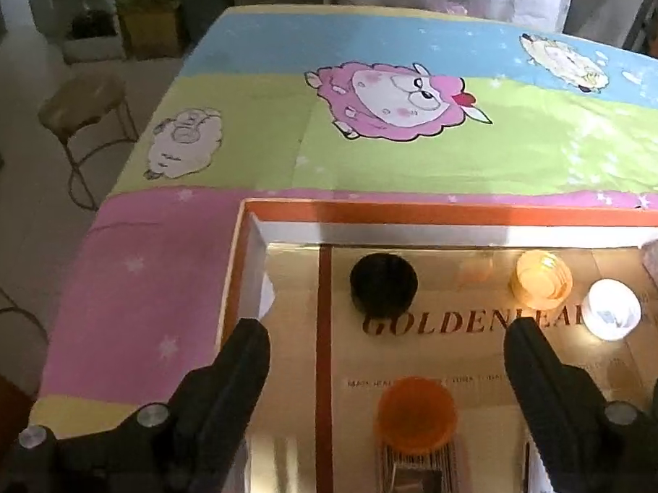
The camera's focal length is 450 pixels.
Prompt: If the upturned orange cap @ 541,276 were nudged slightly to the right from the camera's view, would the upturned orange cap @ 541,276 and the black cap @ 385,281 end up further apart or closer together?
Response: further apart

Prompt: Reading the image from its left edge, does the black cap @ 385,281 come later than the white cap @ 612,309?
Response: no

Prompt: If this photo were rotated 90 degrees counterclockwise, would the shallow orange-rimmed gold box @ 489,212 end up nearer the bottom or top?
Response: top

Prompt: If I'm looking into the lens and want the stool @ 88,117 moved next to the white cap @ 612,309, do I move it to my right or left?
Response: left

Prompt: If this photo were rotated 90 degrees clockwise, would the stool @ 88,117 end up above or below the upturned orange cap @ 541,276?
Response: above

